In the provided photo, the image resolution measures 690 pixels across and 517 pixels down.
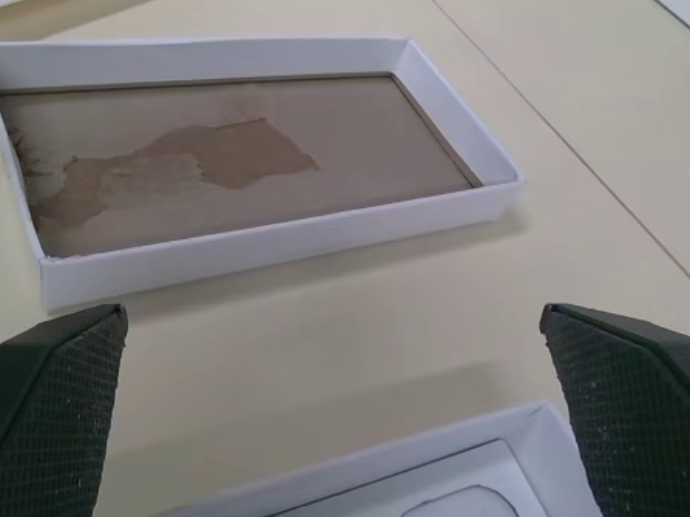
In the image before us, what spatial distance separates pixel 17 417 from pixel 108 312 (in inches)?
1.40

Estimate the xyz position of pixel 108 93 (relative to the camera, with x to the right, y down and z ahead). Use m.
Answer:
(-0.095, -0.066, 0.240)

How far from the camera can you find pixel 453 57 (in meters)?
0.355

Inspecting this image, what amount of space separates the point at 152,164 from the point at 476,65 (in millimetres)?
211

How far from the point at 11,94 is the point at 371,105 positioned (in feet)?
0.518

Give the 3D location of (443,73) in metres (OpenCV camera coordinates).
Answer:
(0.053, -0.100, 0.342)

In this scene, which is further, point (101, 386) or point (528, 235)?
point (528, 235)

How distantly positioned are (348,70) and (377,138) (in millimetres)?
43

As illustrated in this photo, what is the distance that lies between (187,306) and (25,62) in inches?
4.55

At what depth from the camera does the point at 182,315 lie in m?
0.186

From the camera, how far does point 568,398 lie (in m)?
0.100

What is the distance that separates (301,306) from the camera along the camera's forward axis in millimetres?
206

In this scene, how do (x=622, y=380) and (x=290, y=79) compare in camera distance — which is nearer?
(x=622, y=380)

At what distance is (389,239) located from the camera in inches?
9.57

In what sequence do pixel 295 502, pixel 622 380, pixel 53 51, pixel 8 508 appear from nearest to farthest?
pixel 8 508, pixel 622 380, pixel 295 502, pixel 53 51

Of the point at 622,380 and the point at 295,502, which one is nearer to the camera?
the point at 622,380

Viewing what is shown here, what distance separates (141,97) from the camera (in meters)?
0.245

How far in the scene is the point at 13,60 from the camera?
0.216 m

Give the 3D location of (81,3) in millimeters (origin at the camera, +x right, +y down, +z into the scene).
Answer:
(-120, -117, 273)

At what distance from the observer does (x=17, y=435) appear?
60 mm

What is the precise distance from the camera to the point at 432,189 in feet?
0.896

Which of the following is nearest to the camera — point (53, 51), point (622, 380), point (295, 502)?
point (622, 380)

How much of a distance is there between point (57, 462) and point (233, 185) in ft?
0.564
